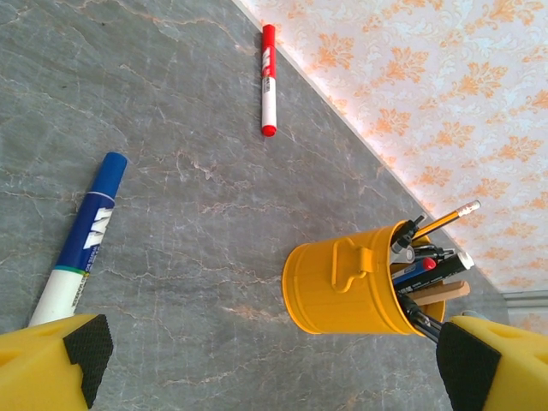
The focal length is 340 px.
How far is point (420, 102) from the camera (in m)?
0.475
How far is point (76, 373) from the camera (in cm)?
8.2
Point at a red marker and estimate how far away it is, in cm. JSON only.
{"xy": [269, 30], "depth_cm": 39.8}
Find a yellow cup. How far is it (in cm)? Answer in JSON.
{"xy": [337, 288], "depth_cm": 26.8}
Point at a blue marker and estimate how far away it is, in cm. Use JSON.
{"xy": [63, 288], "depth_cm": 18.8}
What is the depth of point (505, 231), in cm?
65.1
